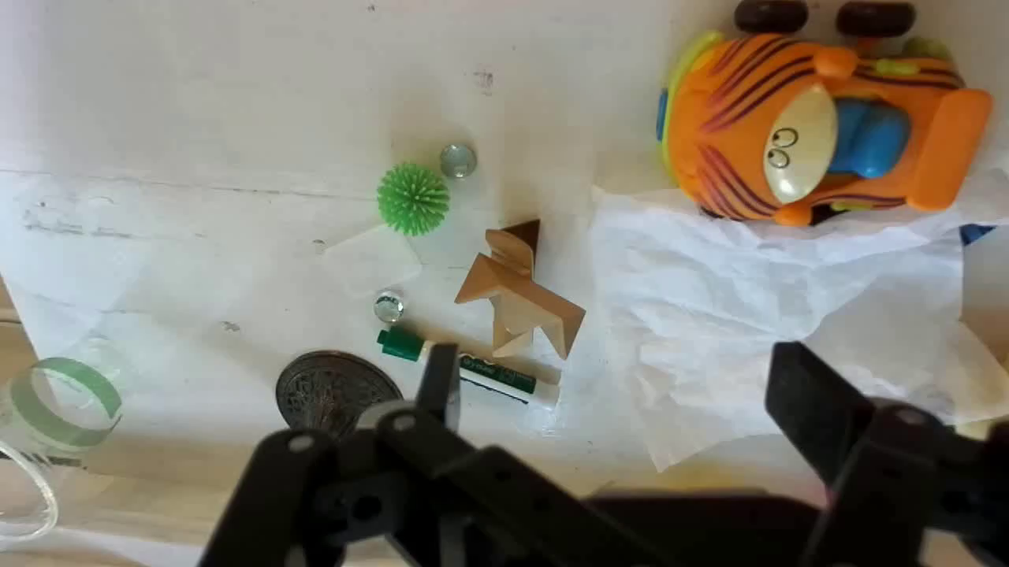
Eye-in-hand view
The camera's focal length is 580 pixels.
Give me the width of the orange tiger toy car seen at (807,124), please.
a. 1.7 cm b. 4.2 cm c. 6.5 cm d. 2.7 cm
c
Give me the width of the green spiky ball seen at (411,187), please.
a. 3.7 cm b. 8.1 cm c. 1.7 cm
a
What depth would a depth sensor at the camera report for the orange tiger toy car seen at (807,124)?
a. 33.7 cm b. 22.3 cm
b
